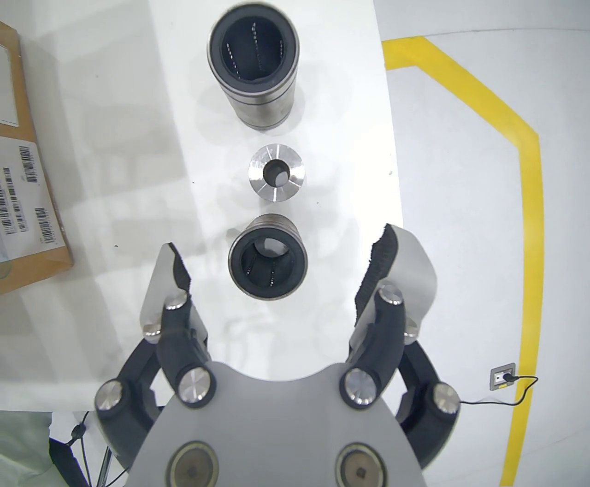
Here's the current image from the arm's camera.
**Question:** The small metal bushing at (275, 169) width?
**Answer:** The span of the small metal bushing at (275, 169) from edge to edge is 37 mm.

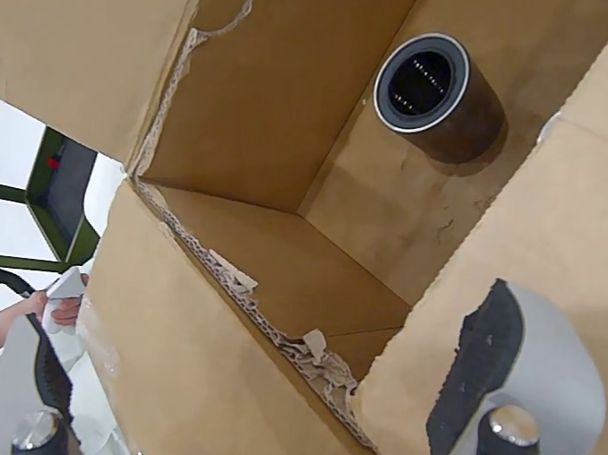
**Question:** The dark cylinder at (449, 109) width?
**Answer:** The span of the dark cylinder at (449, 109) from edge to edge is 49 mm.

